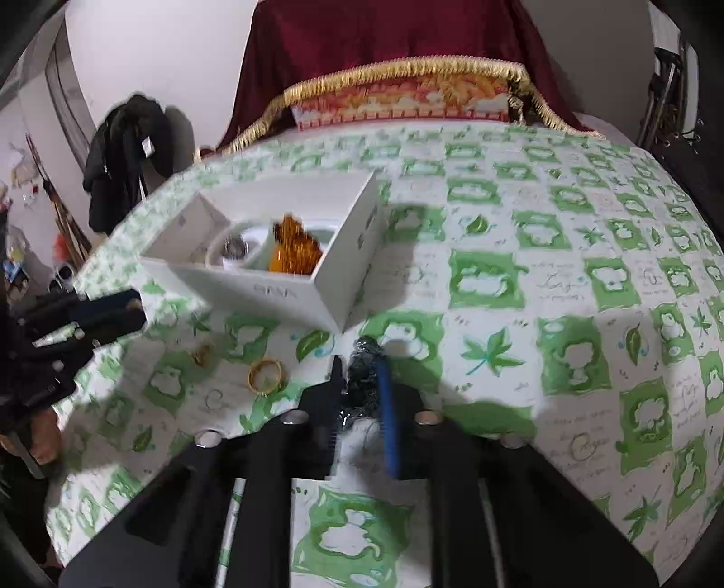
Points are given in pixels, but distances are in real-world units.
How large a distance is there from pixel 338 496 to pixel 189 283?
16.1 centimetres

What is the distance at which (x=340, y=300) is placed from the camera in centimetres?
14.2

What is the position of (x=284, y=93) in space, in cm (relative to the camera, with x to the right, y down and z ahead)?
(-14.5, -39.1, 42.0)

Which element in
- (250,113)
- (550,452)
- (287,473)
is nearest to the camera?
(287,473)

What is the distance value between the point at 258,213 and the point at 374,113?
32.7 cm

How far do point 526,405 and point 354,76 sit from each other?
48.3 cm

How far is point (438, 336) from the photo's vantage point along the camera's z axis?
0.436 ft

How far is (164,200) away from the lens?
1.291ft

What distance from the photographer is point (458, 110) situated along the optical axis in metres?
0.352

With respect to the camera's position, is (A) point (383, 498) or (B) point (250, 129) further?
(B) point (250, 129)

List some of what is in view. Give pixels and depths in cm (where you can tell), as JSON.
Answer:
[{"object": "box", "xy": [290, 290], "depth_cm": 12.7}, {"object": "dark chain", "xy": [362, 371]}]

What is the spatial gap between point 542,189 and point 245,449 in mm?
271

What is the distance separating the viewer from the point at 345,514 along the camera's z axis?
0.288 feet

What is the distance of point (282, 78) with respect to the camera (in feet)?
1.275

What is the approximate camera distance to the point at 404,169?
0.249 metres

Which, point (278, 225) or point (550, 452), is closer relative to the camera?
point (550, 452)

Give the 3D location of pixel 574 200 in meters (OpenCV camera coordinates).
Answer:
(0.188, -0.084, 0.179)

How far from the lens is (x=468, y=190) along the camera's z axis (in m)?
0.207
